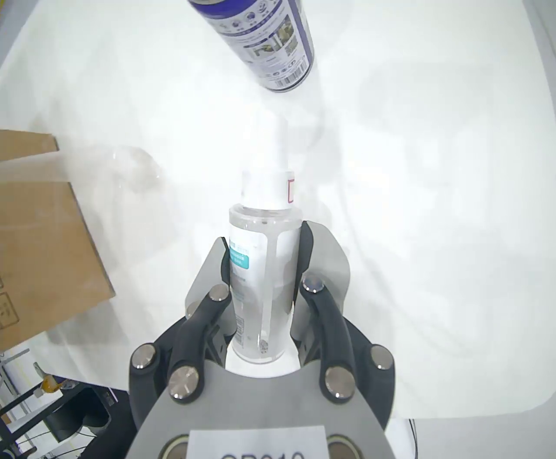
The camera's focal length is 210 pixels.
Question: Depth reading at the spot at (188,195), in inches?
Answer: Depth: 8.4 inches.

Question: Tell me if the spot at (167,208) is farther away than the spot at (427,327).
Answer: yes

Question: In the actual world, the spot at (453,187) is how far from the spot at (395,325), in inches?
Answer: My estimate is 4.6 inches.

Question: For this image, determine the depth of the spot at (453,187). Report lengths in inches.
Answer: Its depth is about 5.5 inches.

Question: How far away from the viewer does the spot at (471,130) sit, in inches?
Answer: The camera is 5.1 inches from the spot at (471,130).

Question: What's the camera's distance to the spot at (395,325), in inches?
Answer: 6.9 inches or so.

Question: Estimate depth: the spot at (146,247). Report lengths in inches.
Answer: Around 9.9 inches.

